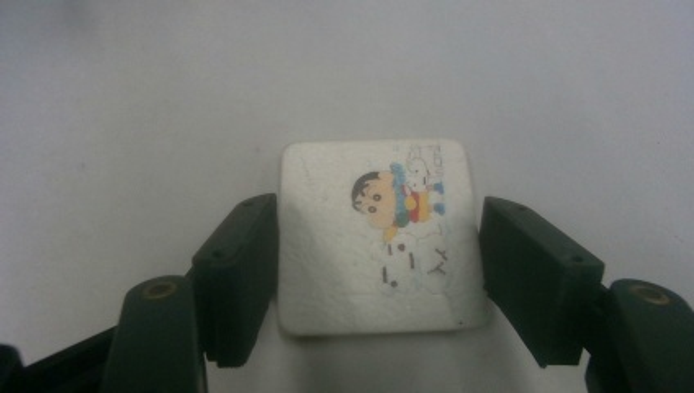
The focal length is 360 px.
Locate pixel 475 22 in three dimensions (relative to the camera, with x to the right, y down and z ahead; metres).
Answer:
(0.051, -0.069, 0.140)

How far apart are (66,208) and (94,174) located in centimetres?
1.4

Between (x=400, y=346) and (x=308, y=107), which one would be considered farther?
(x=308, y=107)

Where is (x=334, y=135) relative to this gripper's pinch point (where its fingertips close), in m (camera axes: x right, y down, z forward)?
(-0.013, -0.028, 0.012)

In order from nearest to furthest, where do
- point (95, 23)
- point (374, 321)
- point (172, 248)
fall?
point (374, 321), point (172, 248), point (95, 23)

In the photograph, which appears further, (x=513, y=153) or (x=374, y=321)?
(x=513, y=153)

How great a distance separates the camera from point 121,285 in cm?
10.8

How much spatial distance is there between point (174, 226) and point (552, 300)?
4.15 inches

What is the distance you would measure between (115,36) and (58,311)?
0.327 feet

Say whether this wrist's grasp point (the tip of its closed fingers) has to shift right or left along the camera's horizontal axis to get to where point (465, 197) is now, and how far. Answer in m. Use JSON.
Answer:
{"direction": "right", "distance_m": 0.023}

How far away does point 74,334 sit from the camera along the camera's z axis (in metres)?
0.103

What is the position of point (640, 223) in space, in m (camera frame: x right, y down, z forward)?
(0.097, 0.009, 0.116)

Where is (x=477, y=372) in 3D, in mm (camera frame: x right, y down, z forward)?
(38, 51, 102)

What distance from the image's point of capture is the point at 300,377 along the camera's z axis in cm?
10.1

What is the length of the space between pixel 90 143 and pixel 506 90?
149 mm

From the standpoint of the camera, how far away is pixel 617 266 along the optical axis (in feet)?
0.367

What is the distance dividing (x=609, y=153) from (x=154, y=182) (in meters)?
0.156

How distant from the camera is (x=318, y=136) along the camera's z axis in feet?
0.406

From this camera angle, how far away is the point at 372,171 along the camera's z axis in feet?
0.315

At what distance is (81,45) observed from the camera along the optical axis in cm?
13.3

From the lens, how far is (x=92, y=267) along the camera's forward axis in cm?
10.9

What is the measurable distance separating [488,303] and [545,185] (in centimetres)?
5.5

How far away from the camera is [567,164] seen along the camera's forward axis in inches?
4.80

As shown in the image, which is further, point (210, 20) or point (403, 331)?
point (210, 20)

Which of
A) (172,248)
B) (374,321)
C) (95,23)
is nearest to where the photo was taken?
(374,321)

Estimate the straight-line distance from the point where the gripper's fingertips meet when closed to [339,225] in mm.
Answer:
23

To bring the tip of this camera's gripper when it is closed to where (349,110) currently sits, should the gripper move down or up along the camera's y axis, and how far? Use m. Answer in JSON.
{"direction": "up", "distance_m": 0.037}
